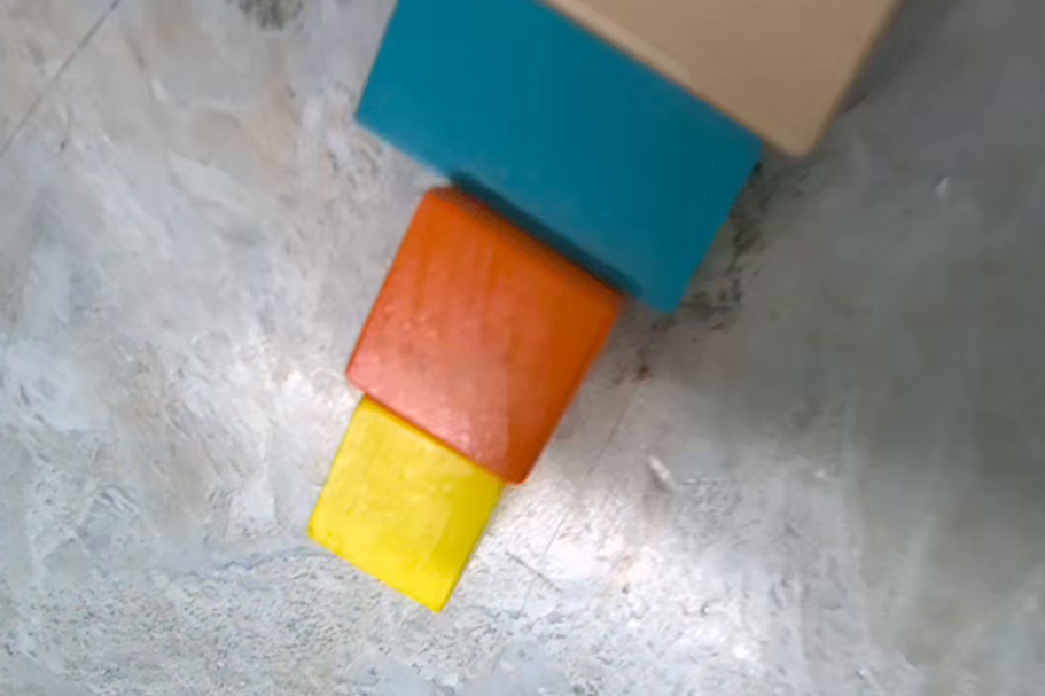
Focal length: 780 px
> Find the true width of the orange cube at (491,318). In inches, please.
Approximately 1.2 in.
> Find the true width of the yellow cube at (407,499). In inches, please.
Approximately 1.0 in.
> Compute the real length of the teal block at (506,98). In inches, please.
About 2.0 in, I think.
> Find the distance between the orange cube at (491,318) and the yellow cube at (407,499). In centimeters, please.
About 3.2 cm, straight-line.
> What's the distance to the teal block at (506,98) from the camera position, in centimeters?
10.3 cm from the camera.
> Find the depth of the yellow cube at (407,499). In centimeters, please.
I'd say 12.1 cm.
